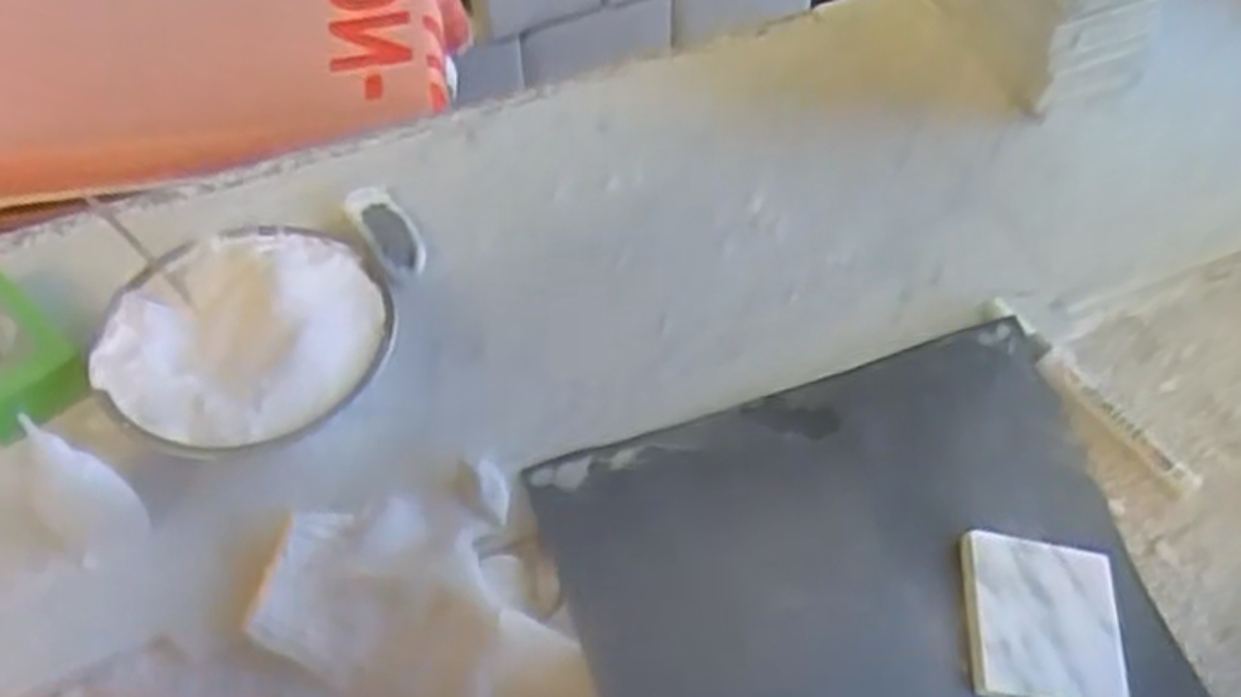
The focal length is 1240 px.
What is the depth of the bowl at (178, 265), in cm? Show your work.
Opposite edges: (93, 345), (393, 343)
Actual span ~ 15.8 cm
Span in the image = sqrt((393 - 93)**2 + (345 - 343)**2) = 300 px
Distance = focal length * actual span / span in the image = 1240 * 15.8 / 300 = 65.3 cm
